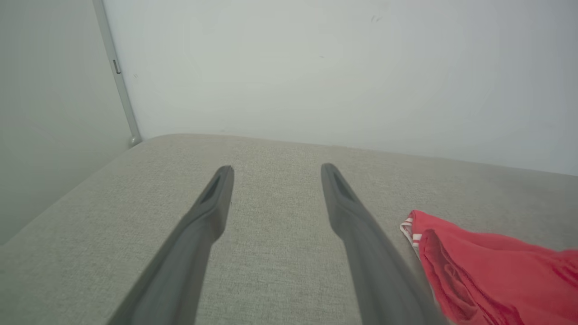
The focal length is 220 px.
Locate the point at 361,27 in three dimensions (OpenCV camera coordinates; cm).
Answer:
(17.4, -29.6, 51.1)

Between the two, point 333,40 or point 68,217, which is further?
point 333,40

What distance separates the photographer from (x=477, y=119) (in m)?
0.586

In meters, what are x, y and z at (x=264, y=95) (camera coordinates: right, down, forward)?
(-0.065, -0.165, 0.619)

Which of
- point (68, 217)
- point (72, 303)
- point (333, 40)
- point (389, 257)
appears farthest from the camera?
point (333, 40)

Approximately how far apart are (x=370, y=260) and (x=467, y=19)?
0.656 m

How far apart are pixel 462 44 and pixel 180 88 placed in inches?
28.92

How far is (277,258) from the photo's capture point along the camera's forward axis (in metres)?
0.231

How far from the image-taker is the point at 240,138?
492 millimetres

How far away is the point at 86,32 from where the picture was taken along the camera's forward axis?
19.54 inches

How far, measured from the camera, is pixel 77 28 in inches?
18.67

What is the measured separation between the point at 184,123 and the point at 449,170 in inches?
27.62

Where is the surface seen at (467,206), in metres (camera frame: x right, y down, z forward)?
(0.265, 0.078, 0.317)

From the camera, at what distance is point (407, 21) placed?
495 millimetres

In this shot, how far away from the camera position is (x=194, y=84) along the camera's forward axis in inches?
24.63

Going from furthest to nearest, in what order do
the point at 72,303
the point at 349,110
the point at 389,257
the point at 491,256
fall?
the point at 349,110
the point at 491,256
the point at 72,303
the point at 389,257

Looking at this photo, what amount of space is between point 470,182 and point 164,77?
0.763 meters

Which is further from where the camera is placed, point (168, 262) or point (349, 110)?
point (349, 110)

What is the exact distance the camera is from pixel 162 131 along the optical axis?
2.353 ft

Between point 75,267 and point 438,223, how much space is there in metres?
0.397

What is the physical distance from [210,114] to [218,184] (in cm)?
62.7

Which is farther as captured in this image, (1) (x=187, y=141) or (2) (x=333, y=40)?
(2) (x=333, y=40)

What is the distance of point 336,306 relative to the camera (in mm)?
197
